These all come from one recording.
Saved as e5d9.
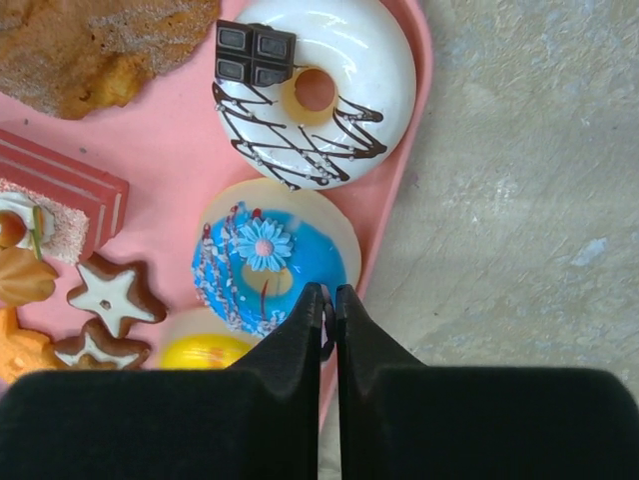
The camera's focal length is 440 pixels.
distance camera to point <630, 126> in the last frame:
153 mm
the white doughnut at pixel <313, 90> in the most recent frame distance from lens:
152 mm
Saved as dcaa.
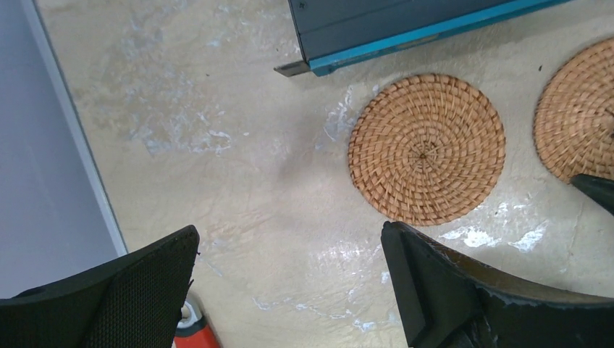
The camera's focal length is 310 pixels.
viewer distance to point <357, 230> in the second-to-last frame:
181 mm
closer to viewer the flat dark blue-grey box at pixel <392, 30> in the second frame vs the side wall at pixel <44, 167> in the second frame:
the flat dark blue-grey box
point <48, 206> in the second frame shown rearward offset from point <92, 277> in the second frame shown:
173 mm
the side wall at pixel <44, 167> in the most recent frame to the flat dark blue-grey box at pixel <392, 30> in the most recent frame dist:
292 mm
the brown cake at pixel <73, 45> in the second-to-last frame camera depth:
146 mm
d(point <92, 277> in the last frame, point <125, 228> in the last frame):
212 mm
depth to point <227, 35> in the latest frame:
224 mm
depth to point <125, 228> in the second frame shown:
269 mm
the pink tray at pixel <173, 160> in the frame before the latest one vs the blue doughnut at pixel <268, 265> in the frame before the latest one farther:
the pink tray
